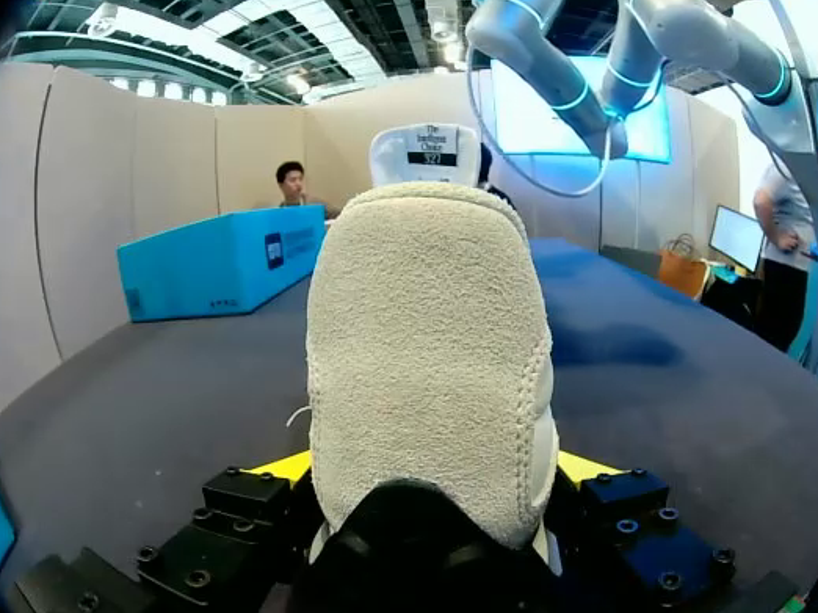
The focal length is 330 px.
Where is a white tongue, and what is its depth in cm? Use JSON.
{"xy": [431, 340], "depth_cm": 7.2}
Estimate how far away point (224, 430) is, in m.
0.175
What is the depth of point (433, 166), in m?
0.190
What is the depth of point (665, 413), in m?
0.172
